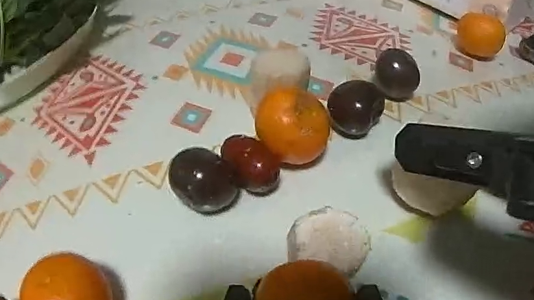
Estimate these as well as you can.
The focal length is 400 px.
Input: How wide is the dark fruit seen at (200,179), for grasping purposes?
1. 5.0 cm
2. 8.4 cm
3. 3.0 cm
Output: 3
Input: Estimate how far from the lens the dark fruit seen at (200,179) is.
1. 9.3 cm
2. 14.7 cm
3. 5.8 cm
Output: 2
